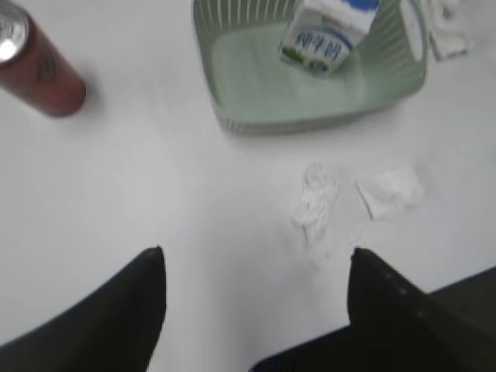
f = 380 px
> to reach the milk at 325,35 the gripper should move how much each direction in its frame
You'd move 7 centimetres to the right, 7 centimetres up and 28 centimetres forward.
